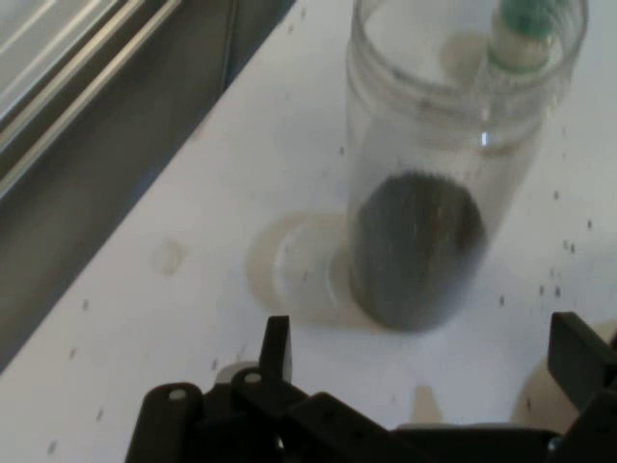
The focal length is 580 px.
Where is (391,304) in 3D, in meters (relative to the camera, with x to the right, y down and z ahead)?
(0.041, 0.035, 0.283)

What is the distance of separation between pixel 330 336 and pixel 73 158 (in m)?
0.373

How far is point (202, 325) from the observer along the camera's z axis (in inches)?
12.21

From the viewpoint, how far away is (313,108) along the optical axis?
0.370m

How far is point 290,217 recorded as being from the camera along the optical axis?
336 millimetres

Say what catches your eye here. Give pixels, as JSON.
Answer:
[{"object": "jar", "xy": [434, 184]}]

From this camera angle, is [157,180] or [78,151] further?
[78,151]

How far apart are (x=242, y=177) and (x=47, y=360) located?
14.6 cm

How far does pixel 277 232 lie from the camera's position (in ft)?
1.090

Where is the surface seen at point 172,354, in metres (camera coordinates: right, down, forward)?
(-0.071, 0.064, 0.304)

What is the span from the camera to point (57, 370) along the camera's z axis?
1.001ft

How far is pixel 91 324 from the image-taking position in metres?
0.316

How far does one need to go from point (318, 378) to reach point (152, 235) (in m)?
0.127

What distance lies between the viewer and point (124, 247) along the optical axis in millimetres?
335

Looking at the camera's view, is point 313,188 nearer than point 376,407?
No

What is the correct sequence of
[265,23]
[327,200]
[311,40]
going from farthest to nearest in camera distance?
[265,23]
[311,40]
[327,200]

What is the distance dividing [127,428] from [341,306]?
0.402ft

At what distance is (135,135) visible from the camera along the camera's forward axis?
0.642 metres
